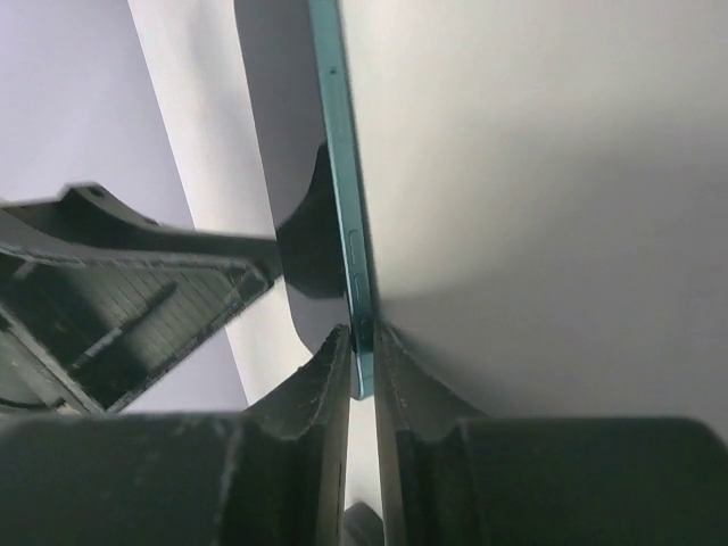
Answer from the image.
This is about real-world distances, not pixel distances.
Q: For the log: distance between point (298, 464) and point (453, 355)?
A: 75 mm
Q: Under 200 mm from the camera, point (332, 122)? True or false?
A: True
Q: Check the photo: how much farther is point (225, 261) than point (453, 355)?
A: 48 mm
